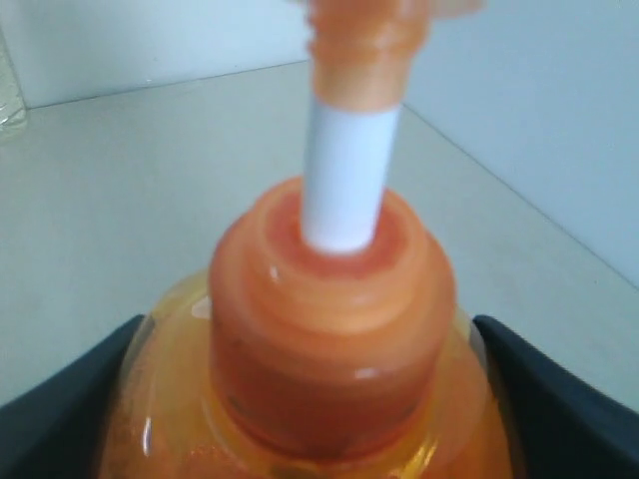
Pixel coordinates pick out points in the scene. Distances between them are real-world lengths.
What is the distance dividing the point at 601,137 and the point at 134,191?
0.396 meters

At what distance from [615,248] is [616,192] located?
0.160ft

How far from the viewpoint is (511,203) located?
1.567 feet

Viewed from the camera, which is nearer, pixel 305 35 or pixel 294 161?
pixel 294 161

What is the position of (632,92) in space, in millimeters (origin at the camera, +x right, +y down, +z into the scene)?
(228, -92, 360)

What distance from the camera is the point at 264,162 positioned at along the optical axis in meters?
0.502

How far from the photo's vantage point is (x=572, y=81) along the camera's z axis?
1.311 ft

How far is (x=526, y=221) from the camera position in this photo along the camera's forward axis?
1.505ft

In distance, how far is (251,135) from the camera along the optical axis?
538 mm

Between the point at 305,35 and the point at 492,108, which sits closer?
the point at 492,108

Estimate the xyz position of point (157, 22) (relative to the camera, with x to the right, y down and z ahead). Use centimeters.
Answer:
(-17.6, -21.6, 54.3)

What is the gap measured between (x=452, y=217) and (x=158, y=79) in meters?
0.376

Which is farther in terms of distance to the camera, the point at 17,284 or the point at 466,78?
the point at 466,78

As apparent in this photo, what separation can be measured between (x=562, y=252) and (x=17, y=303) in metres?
0.430

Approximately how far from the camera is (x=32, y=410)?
7.6 centimetres

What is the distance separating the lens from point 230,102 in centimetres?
58.8

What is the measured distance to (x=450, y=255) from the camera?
0.418m
